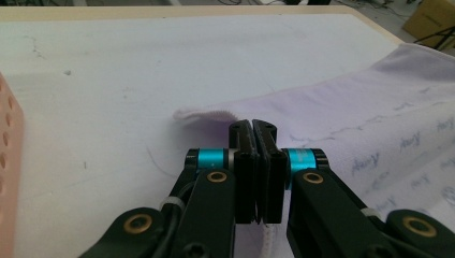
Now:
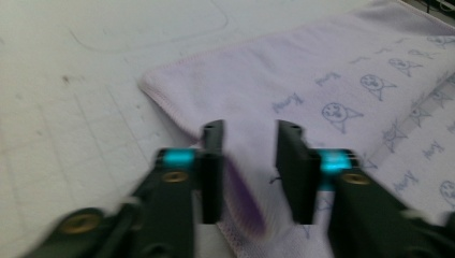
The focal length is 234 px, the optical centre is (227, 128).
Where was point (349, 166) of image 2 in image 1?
on the gripper
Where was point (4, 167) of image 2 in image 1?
out of view
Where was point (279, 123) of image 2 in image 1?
moved
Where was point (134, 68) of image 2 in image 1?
hidden
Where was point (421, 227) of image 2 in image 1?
on the gripper
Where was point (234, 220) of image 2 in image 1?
out of view
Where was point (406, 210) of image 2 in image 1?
on the gripper
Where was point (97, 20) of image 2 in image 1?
[171, 132]
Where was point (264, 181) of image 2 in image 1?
out of view
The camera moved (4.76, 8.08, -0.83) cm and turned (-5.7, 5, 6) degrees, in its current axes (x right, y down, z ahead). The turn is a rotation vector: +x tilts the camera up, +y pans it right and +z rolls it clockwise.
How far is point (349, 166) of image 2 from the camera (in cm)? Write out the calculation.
Same point in image 1: it moves with the camera, so can't triangulate
Estimated depth ≈ 7.8 cm
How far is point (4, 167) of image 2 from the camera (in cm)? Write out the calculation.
Same point in image 1: out of view, so can't triangulate
Estimated depth ≈ 11.6 cm
